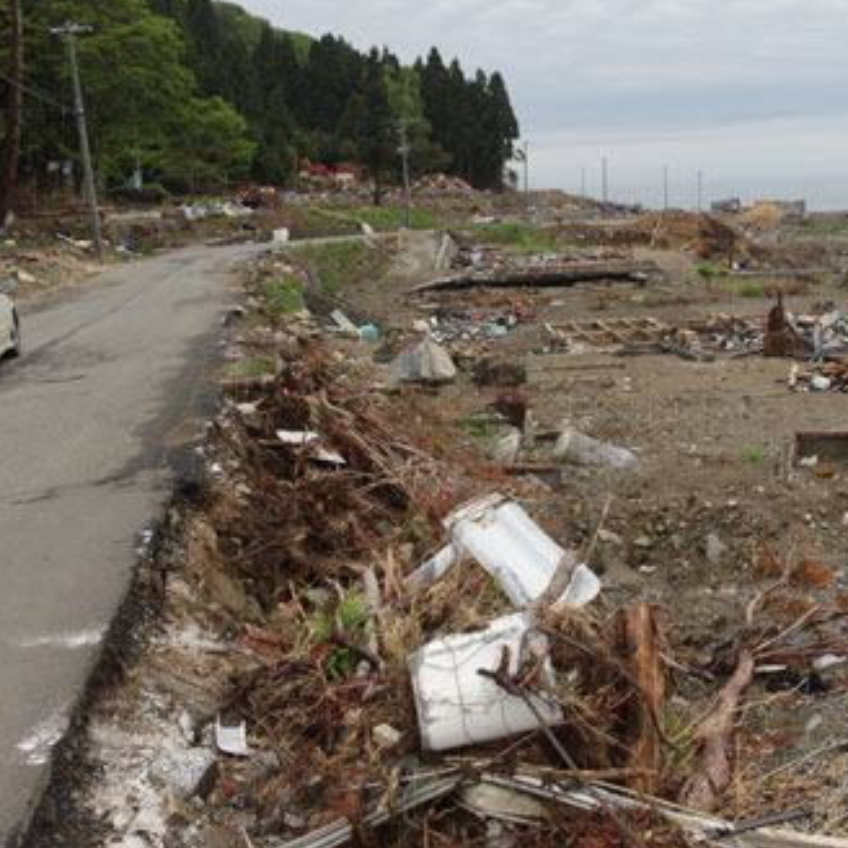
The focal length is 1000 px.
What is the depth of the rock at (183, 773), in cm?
421.1
